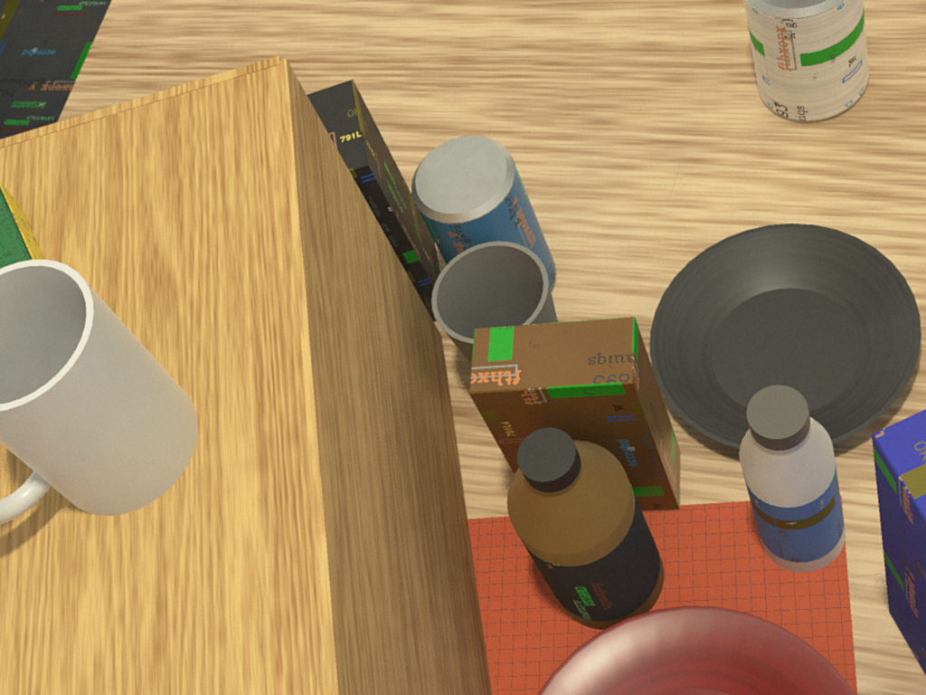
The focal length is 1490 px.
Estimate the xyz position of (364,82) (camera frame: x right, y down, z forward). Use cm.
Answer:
(-7.5, -20.3, 113.9)

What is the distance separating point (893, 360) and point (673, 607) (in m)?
0.200

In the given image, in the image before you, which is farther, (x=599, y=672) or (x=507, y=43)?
(x=507, y=43)

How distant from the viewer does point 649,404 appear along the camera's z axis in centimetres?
80.5

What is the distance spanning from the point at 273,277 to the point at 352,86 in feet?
0.792

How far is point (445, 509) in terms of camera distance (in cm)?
86.6

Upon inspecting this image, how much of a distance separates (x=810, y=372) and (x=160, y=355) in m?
0.415

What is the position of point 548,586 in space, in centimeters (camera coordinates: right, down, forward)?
(5.1, 14.3, 88.6)

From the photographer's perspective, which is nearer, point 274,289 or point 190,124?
point 274,289

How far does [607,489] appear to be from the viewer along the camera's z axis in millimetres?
764

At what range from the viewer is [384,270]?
87.1cm

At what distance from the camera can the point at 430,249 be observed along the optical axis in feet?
3.322

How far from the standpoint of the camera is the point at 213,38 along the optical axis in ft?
3.972

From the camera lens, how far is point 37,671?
0.621 m

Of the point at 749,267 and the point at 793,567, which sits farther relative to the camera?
the point at 749,267

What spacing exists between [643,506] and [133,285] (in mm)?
340

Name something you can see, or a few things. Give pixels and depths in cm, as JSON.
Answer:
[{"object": "bottle", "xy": [584, 528], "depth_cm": 76.1}, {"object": "can", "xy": [477, 199], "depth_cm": 89.4}]

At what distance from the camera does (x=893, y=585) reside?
30.24 inches
